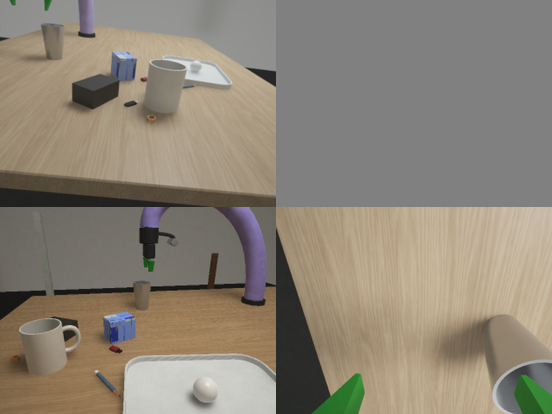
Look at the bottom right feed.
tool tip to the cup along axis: 4.9 centimetres
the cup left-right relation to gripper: Right
